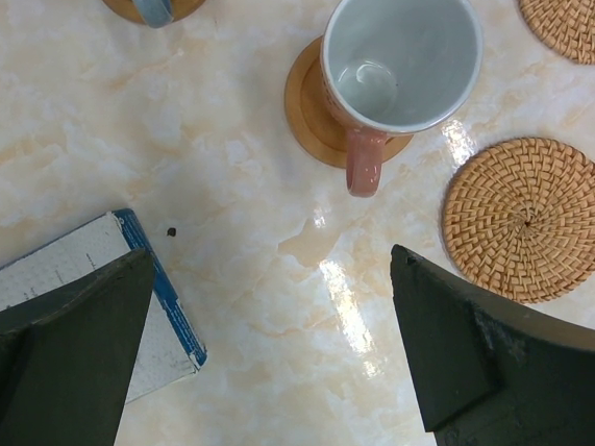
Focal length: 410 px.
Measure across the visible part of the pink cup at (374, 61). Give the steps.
Physical size ≈ 6.4 cm
Edges: (330, 19), (437, 123)
Size in the image = sqrt((437 - 330)^2 + (123 - 19)^2) = 149 px
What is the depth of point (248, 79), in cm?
26.9
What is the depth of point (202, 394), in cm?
28.5
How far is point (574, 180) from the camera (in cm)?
25.8
